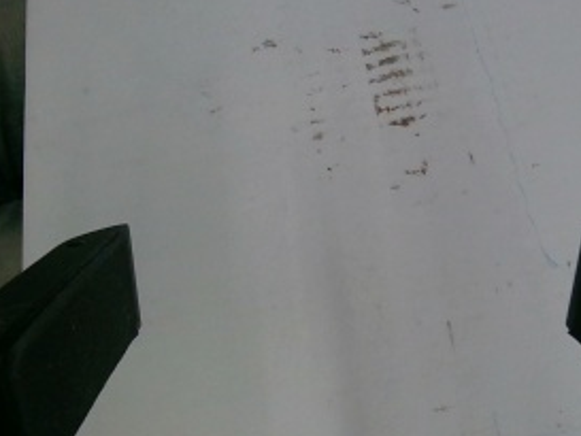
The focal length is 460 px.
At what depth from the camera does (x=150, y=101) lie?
301mm

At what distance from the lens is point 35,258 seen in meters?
0.276

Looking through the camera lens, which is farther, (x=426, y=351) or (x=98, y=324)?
(x=426, y=351)

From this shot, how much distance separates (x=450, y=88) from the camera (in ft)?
0.963

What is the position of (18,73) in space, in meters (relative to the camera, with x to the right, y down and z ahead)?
(-0.268, -0.143, 0.464)

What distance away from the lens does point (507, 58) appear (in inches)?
11.71

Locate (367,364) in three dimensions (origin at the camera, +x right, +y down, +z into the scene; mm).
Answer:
(42, 80, 251)

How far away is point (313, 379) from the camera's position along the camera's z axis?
250 mm

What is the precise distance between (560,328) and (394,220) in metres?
0.109

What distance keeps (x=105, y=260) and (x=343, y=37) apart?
10.50 inches

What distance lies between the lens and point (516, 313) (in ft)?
0.833

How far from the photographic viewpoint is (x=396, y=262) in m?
0.265

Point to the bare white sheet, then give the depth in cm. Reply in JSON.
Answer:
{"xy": [307, 279], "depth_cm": 26.5}

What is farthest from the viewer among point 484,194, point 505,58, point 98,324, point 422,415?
point 505,58

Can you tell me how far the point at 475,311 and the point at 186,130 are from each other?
0.204 m

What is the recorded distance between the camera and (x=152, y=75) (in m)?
0.305

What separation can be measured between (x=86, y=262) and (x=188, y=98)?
23.8 cm

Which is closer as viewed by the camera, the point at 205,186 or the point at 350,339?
the point at 350,339
